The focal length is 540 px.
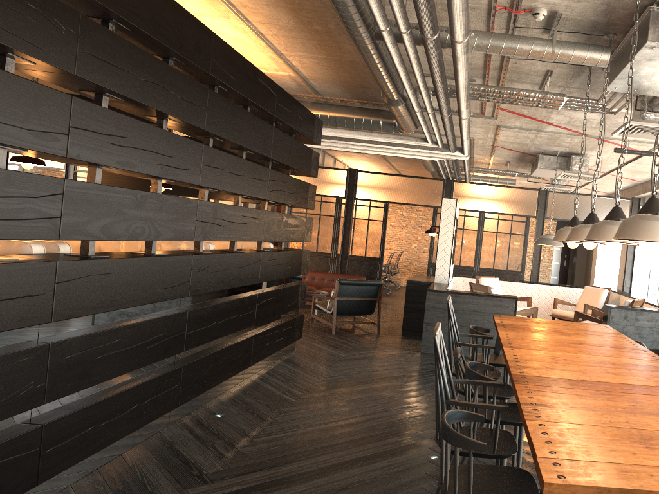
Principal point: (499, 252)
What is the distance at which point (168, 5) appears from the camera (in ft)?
10.3

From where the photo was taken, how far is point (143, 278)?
10.4 feet

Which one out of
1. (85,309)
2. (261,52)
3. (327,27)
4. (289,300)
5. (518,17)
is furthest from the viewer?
(289,300)

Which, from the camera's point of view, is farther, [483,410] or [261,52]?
[261,52]

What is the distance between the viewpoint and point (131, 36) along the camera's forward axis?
3052mm

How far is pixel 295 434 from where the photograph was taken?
12.4ft

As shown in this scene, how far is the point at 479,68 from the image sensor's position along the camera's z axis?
4.99m

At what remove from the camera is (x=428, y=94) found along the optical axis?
187 inches

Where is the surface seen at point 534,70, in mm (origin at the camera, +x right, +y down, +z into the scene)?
(317, -1666, 4899)

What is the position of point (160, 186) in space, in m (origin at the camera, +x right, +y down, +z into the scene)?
(-2.19, -0.43, 3.46)

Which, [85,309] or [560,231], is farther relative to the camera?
[560,231]

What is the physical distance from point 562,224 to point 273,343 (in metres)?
14.0

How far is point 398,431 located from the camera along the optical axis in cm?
403

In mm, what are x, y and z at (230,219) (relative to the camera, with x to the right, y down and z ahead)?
(-2122, -263, 4219)

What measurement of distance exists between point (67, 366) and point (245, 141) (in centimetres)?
226

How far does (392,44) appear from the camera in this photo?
3537 mm

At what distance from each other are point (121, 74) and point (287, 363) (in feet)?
11.8

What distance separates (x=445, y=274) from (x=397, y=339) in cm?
120

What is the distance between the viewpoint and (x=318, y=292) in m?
9.32

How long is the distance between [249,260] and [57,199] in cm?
224

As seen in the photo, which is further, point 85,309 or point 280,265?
point 280,265

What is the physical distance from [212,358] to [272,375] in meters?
1.09

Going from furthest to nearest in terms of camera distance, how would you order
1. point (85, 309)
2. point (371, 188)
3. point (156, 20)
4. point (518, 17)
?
point (371, 188)
point (518, 17)
point (156, 20)
point (85, 309)
